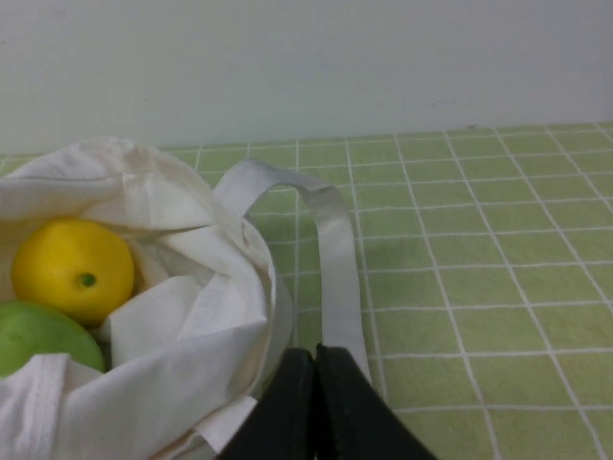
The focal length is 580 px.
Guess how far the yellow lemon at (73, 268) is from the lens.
29.0 centimetres
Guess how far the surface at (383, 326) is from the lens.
36.2 centimetres
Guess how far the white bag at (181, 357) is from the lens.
23.3 centimetres
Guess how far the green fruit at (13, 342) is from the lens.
24.6 centimetres
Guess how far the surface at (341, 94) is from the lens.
56.4 centimetres
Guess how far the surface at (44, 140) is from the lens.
57.8 centimetres
